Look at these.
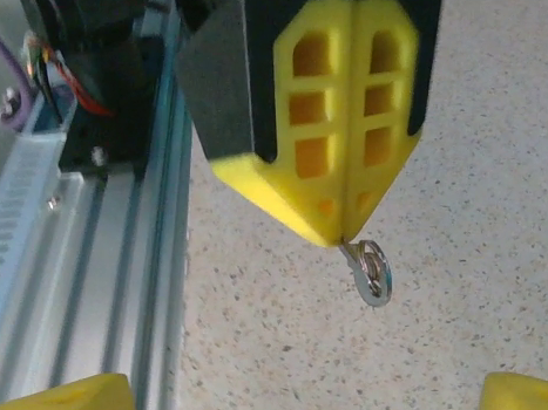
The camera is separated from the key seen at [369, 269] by 0.116 metres.
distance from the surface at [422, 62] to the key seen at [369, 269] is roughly 0.054 metres
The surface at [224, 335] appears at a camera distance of 0.280 metres.
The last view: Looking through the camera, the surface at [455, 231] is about 0.318 metres away.
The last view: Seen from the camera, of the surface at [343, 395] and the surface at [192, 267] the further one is the surface at [192, 267].
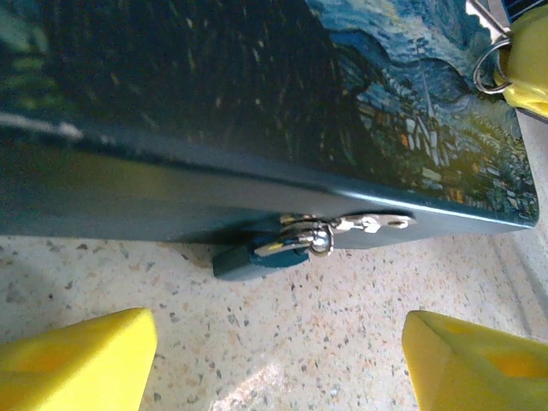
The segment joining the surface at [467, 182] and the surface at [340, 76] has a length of 0.049 metres.
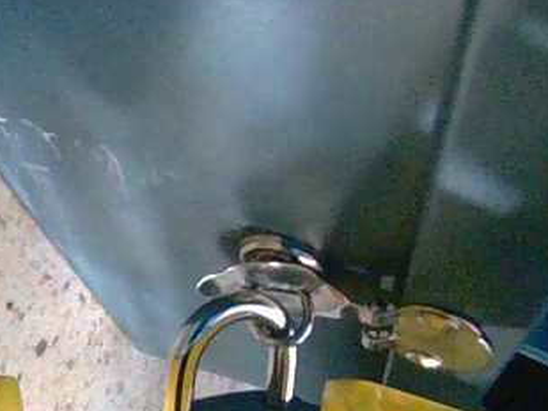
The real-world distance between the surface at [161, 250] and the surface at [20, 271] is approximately 0.024 metres.
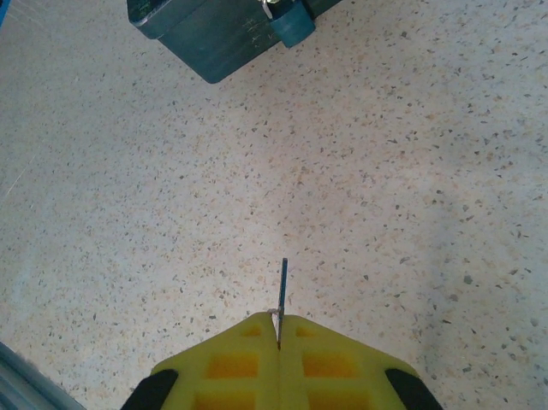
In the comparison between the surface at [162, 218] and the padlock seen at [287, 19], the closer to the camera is the padlock seen at [287, 19].
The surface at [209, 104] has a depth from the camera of 0.267 metres.
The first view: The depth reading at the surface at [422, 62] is 0.114 metres.
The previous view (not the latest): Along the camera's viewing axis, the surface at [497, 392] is 0.187 metres out.
